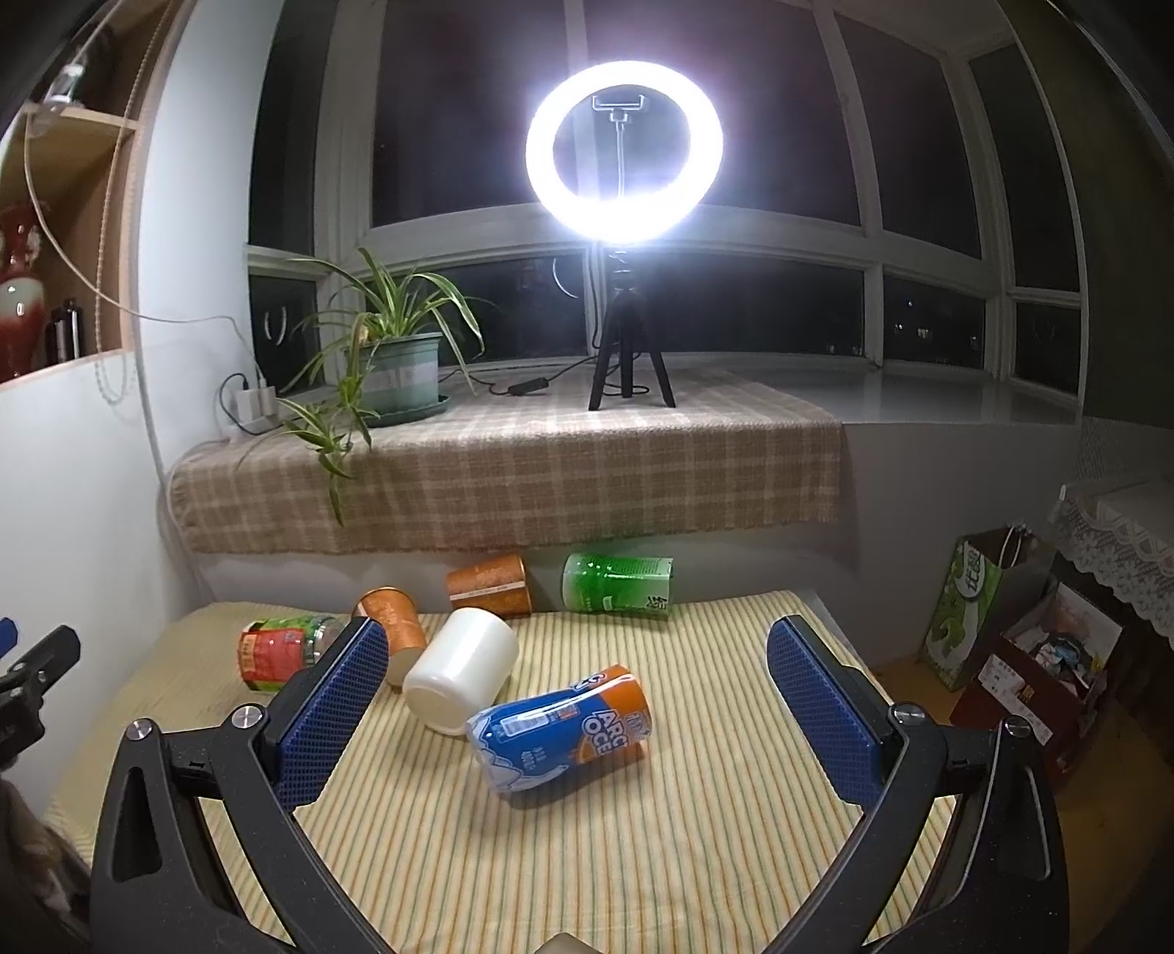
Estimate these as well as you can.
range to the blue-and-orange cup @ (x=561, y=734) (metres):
0.27
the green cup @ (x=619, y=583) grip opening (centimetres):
6
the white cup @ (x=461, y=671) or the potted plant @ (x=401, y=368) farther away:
potted plant
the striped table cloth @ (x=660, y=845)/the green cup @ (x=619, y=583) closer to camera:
striped table cloth
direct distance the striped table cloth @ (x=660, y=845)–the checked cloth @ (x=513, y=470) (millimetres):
375
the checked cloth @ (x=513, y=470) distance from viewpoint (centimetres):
47
